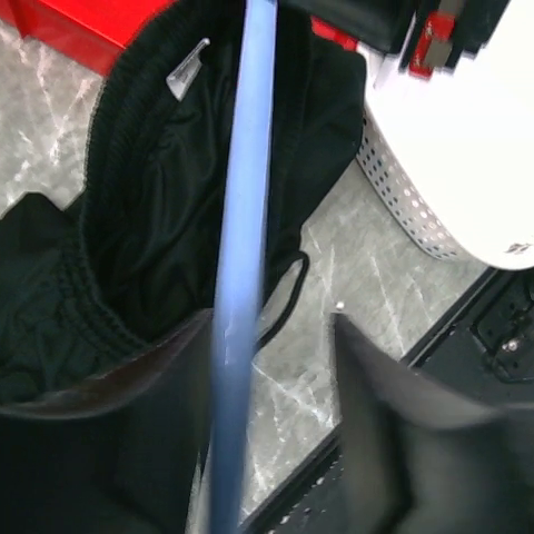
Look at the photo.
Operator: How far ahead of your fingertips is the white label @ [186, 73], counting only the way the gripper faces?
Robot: It's 192 millimeters.
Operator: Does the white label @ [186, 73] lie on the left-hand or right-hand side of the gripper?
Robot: The white label @ [186, 73]? left.
